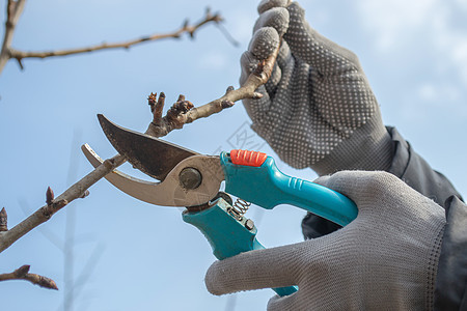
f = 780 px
need width of the curved metal blade near (144, 149) Answer: 2.3 centimeters
Does a 5.1 centimeters opening suffice to grasp the teal plastic handle near (284, 191) across its width? Yes or no? Answer: yes
What's the pruning shears near (207, 181)'s width? Answer: 7.0 centimeters
